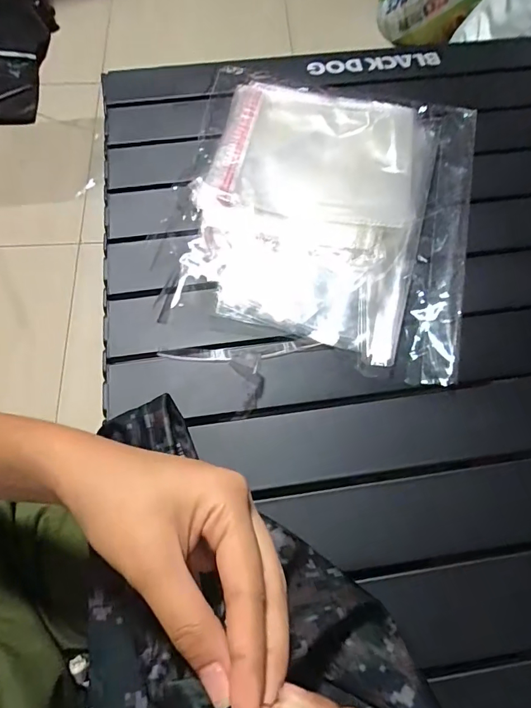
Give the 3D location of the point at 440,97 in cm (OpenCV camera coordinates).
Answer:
(18.5, -27.0, 45.7)

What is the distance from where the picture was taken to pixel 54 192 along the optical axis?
990mm

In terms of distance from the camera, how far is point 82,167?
3.417 feet

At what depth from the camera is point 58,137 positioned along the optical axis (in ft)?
3.548

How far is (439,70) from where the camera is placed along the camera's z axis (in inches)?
18.97

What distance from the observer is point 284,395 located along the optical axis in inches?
13.09

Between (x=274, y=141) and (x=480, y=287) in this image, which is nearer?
(x=480, y=287)

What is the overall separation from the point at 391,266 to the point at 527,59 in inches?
13.35

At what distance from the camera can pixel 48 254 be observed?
3.063ft

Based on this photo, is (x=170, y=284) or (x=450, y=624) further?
(x=170, y=284)

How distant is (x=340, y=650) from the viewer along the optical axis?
259mm

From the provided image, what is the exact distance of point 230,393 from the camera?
328mm

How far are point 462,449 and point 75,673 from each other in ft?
1.104

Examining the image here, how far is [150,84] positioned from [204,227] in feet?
0.670

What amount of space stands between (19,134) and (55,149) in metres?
0.098

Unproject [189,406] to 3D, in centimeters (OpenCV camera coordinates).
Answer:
(-5.7, 3.9, 32.4)

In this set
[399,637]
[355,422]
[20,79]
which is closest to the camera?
[399,637]

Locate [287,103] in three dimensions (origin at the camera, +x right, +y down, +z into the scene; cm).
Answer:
(2.3, -25.7, 44.5)

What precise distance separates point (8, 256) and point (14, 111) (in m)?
0.420

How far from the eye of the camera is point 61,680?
307mm

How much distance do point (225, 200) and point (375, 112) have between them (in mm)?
187

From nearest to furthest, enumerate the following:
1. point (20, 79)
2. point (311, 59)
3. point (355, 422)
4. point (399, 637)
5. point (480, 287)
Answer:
point (399, 637)
point (355, 422)
point (480, 287)
point (311, 59)
point (20, 79)
